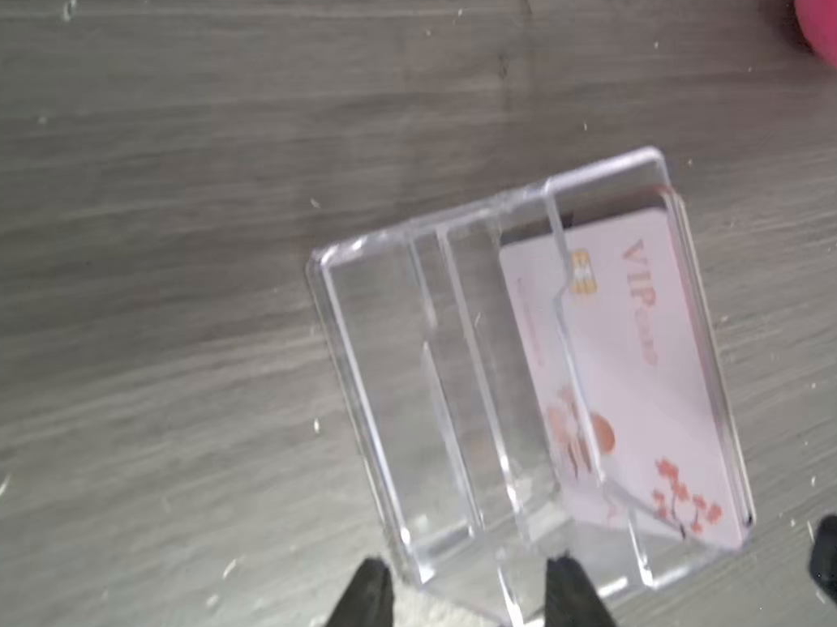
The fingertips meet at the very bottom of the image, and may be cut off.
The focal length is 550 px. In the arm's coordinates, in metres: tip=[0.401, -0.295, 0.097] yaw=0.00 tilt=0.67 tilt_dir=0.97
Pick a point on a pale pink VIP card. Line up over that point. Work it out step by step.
Pale pink VIP card: pixel (626, 300)
Spot straight below the gripper: (344, 481)
Gap right in the picture ≈ 0.059 m
Gap up in the picture ≈ 0.051 m
Picture right, in the arm's axes = (cos(yaw), sin(yaw)) = (cos(0.00), sin(0.00)) = (1.000, 0.000)
Picture up, in the arm's axes = (-sin(yaw), cos(yaw)) = (0.000, 1.000)
Move = gap right × picture right + gap up × picture up = 0.059 × (1.000, 0.000) + 0.051 × (0.000, 1.000) = (0.059, 0.051) m
New position = tip + move = (0.401, -0.295) + (0.059, 0.051) = (0.460, -0.244) m
Distance to move = √(0.059² + 0.051²) = 0.078 m
Lined up to begin with (within 0.02 m)? 0.078 ≥ 0.02, so no
